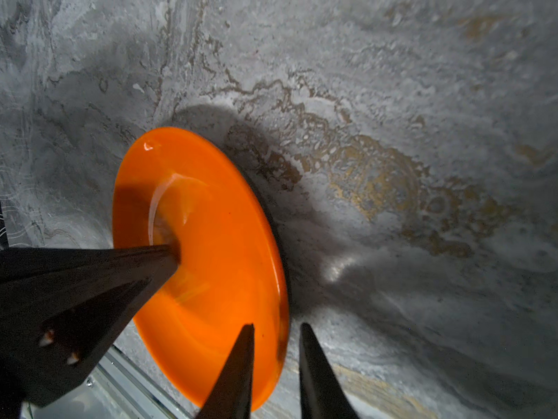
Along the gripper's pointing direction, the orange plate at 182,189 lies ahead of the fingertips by 2.8 inches.
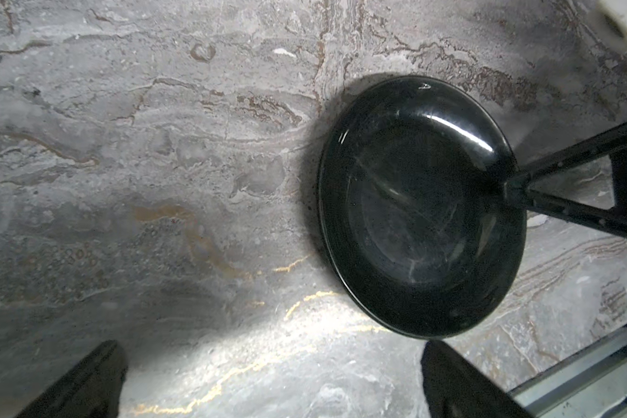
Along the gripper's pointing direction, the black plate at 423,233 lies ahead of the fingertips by 4.2 inches.
